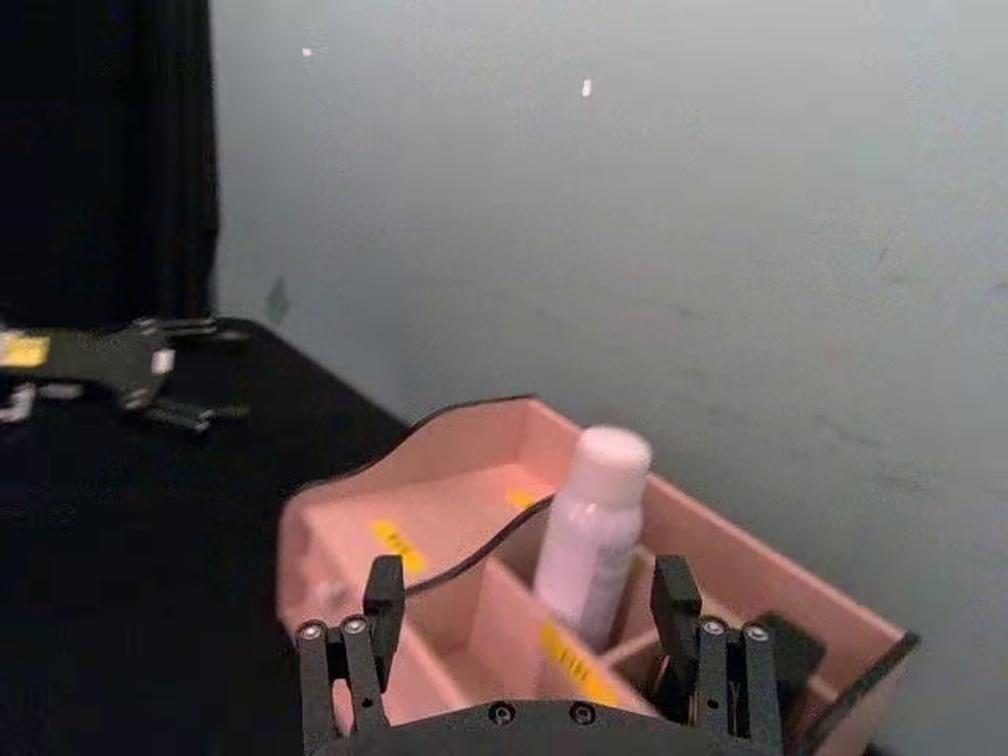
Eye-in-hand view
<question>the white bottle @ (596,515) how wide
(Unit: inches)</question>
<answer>1.6</answer>
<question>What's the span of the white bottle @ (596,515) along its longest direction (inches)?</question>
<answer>3.9</answer>
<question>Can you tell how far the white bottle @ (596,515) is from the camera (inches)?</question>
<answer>11.2</answer>
